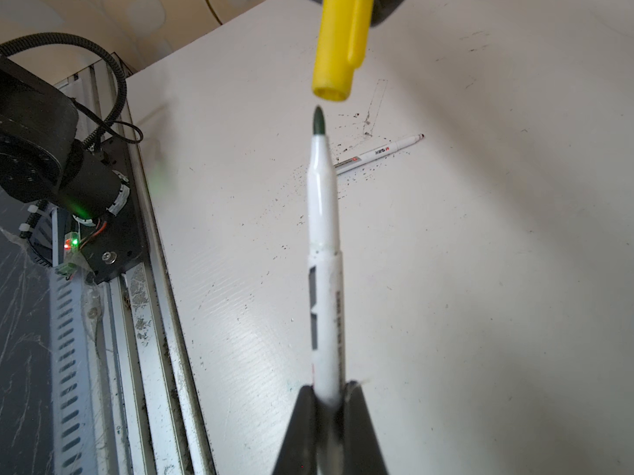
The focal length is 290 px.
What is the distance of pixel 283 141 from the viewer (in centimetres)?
36.0

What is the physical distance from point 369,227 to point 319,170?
20.5cm

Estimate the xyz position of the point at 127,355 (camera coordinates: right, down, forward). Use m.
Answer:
(-0.183, 0.107, 0.291)

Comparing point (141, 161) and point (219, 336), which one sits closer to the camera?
point (219, 336)

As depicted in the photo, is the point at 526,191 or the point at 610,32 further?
the point at 610,32

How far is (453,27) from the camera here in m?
0.37

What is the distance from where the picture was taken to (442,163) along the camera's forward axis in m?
0.30

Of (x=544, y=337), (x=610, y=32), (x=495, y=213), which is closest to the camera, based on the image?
(x=544, y=337)

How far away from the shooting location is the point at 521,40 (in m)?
0.34

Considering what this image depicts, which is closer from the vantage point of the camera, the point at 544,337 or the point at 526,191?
the point at 544,337

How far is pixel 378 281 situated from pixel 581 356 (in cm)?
15.5

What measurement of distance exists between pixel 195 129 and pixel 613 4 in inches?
21.09

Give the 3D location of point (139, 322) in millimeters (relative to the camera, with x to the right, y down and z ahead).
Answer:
(-178, 80, 302)

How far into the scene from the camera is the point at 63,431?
10.72 inches

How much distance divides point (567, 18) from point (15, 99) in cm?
56.8

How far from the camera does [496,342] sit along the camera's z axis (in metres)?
0.23

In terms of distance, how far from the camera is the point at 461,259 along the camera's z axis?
256 mm

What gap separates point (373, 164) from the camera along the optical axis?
1.038ft

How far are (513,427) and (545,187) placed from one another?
0.638 feet

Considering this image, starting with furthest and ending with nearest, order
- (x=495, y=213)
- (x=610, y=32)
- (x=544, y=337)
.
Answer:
1. (x=610, y=32)
2. (x=495, y=213)
3. (x=544, y=337)

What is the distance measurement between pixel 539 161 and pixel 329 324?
299mm

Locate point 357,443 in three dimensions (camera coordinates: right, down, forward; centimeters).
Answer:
(1.0, 4.5, 6.8)

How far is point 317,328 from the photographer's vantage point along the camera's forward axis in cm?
8.5
